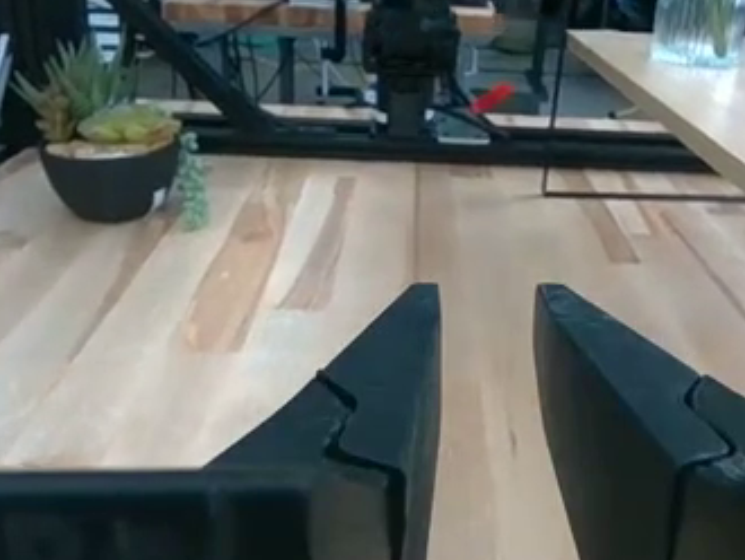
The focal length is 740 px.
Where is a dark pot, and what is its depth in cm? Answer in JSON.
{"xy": [109, 190], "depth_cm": 52.6}
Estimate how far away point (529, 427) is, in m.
0.361
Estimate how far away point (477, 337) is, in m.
0.433
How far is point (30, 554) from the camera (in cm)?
3.5
